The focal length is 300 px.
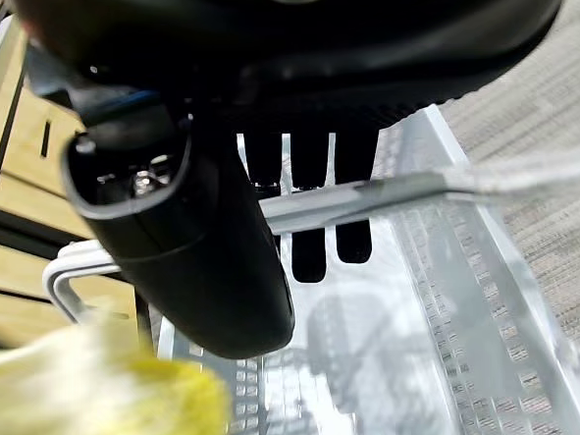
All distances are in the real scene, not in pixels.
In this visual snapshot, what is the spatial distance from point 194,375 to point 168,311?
73mm

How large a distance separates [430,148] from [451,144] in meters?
0.022

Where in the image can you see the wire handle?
[364, 195]

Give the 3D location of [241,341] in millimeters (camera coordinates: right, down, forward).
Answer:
(-13, 32, 76)

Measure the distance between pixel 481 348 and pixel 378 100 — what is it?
258mm

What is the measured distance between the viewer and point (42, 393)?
0.088 m

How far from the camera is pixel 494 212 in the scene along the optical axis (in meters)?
0.193

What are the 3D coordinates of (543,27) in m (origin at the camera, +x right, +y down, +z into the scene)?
(0.050, -0.037, 0.059)

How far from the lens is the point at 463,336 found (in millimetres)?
260

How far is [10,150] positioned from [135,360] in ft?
3.168

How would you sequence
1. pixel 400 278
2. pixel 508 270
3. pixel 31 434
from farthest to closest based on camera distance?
pixel 400 278, pixel 508 270, pixel 31 434

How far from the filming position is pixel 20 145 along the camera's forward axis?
2.609ft

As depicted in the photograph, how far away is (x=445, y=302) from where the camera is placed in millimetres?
283

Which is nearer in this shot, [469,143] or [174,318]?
[174,318]

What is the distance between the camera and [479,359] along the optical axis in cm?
24.3

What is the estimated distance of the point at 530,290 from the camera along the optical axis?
7.29 inches

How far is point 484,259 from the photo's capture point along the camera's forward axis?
206 millimetres

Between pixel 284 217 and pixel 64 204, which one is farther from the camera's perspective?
pixel 64 204
